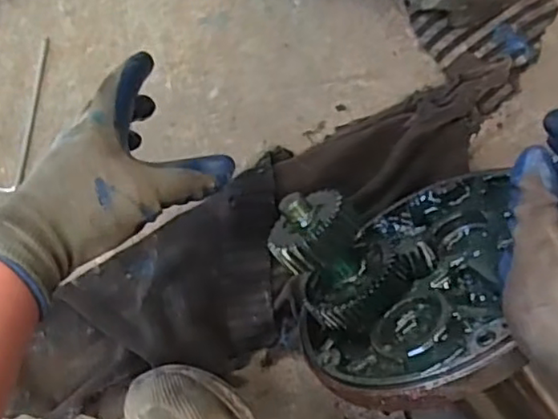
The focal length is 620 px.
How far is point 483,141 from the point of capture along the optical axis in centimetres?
61.0

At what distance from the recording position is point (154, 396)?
1.583 feet

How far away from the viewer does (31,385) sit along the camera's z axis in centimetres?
54.0

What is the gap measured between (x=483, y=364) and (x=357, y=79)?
1.014 feet

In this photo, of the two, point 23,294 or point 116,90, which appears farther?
point 116,90

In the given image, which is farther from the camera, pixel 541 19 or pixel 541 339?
pixel 541 19

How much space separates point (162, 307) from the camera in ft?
1.78

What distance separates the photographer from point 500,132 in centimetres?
60.9

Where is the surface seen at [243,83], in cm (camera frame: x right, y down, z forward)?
(-3.5, -12.0, 59.4)

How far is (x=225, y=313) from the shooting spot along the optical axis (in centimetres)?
56.5

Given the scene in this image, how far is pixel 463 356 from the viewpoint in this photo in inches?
15.30

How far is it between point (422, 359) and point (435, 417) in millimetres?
193

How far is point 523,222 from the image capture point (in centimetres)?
36.6

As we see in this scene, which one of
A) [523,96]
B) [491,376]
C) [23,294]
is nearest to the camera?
[23,294]

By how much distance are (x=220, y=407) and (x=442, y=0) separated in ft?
1.24

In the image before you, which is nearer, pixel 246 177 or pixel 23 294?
pixel 23 294

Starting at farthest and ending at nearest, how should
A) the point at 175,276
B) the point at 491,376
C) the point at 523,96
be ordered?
the point at 523,96
the point at 175,276
the point at 491,376

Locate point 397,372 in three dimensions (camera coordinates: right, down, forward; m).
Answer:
(0.074, 0.105, 0.417)

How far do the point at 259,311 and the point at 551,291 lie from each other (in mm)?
279

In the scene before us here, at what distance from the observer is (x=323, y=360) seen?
0.46 metres

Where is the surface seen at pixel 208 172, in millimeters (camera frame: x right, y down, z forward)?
(-43, -22, 378)

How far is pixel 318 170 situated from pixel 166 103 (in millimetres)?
157
